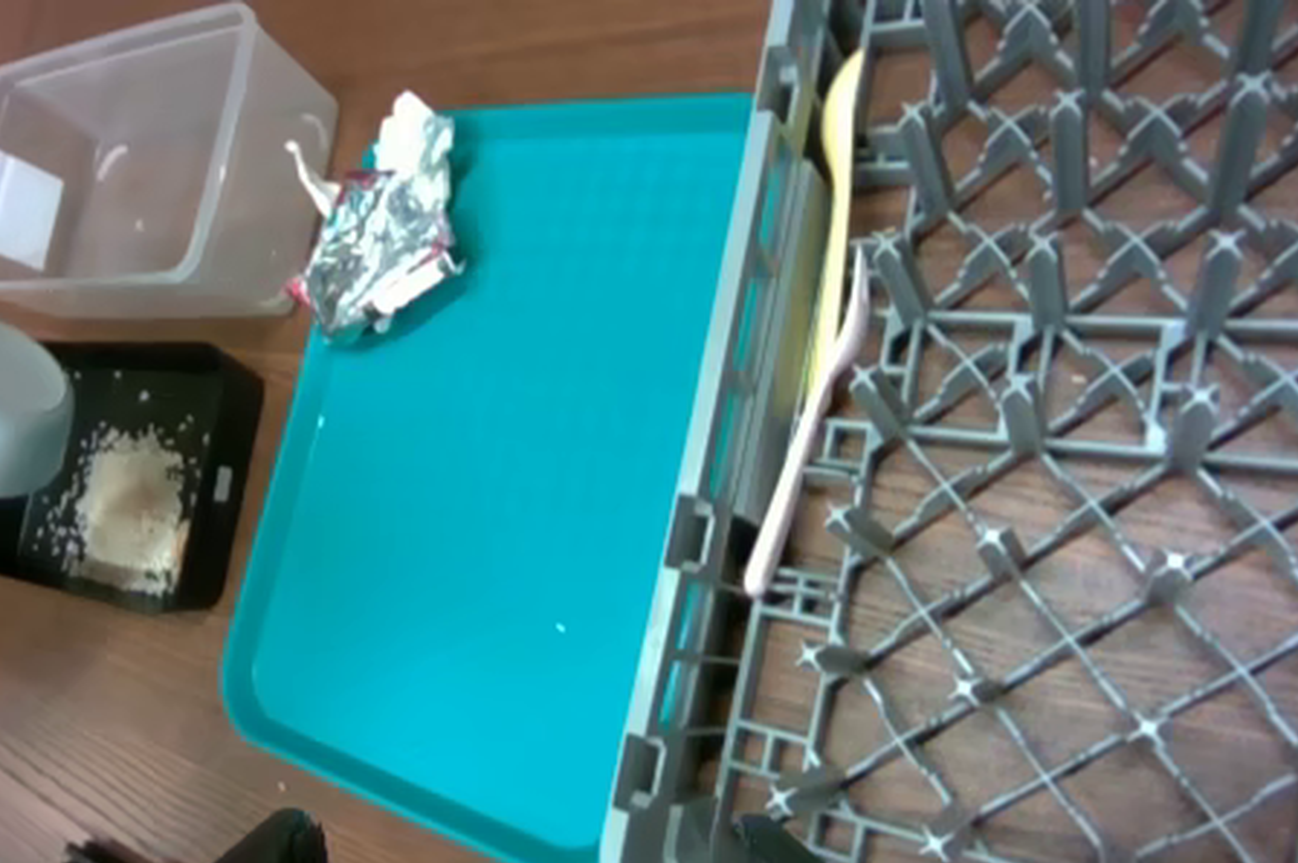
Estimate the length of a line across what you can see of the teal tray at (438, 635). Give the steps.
True size: about 41.5 cm
Edges: (400, 813), (548, 104)
Size in pixels = sqrt((548 - 400)^2 + (813 - 104)^2) = 724 px
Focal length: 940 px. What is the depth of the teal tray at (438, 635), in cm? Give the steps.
Depth = focal length * true size / size in pixels = 940 * 41.5 / 724 = 53.9 cm
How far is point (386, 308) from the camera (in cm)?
56.2
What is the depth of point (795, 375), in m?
0.417
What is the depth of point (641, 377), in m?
0.498
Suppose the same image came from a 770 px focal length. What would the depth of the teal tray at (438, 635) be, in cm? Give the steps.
Depth = focal length * true size / size in pixels = 770 * 41.5 / 724 = 44.1 cm
